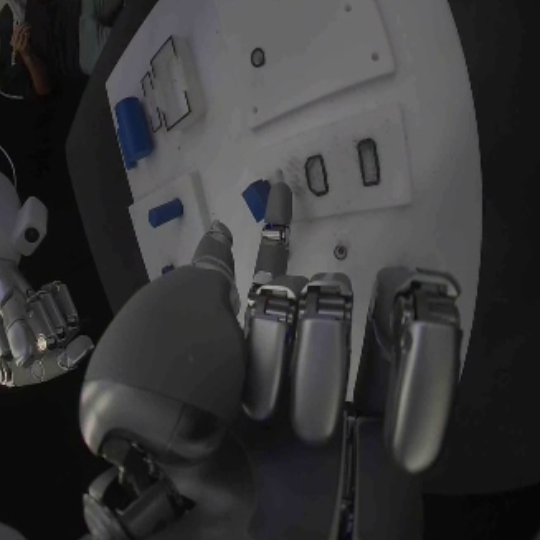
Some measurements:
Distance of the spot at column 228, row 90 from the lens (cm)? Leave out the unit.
16.1
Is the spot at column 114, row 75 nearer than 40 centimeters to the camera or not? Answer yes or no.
Yes
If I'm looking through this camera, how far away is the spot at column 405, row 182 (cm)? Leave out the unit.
12.4
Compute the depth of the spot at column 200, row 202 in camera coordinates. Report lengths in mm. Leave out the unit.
207
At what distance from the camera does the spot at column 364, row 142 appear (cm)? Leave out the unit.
12.7
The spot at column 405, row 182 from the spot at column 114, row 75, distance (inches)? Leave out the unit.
13.8
